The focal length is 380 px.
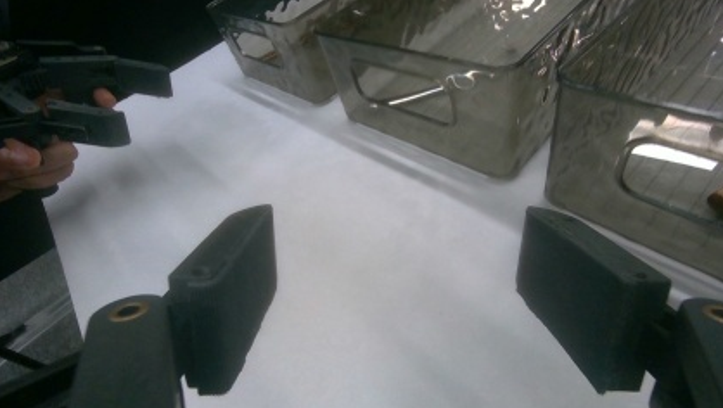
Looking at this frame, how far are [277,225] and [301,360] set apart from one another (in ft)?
0.31

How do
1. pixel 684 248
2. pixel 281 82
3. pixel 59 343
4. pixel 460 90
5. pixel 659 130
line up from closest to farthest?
pixel 659 130 < pixel 684 248 < pixel 460 90 < pixel 281 82 < pixel 59 343

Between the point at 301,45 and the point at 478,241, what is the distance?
0.677 ft

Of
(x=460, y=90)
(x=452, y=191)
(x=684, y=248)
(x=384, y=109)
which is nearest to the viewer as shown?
(x=684, y=248)

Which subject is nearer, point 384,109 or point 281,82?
point 384,109

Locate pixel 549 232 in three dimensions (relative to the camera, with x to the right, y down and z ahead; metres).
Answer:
(0.043, 0.007, 0.085)

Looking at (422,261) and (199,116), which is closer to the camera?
(422,261)

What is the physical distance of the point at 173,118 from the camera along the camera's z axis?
396mm

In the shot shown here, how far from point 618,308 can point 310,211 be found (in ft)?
0.66

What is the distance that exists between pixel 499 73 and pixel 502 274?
9.7 cm

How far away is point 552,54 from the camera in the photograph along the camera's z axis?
0.19 m

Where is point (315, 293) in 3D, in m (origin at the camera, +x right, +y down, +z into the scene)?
(-0.025, 0.049, 0.209)

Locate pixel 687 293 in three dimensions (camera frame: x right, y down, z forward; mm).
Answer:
(139, 38, 159)

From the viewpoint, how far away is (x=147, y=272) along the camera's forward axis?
25.5 cm

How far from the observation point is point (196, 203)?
0.955 ft

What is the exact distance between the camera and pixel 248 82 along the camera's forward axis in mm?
406

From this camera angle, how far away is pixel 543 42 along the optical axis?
178mm

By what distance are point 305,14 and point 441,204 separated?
182mm

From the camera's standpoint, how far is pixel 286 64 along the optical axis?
328 mm

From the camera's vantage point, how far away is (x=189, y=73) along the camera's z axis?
0.46 meters

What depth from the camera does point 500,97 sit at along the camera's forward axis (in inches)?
7.23

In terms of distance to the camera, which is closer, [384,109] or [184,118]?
[384,109]

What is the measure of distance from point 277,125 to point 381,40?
0.12m
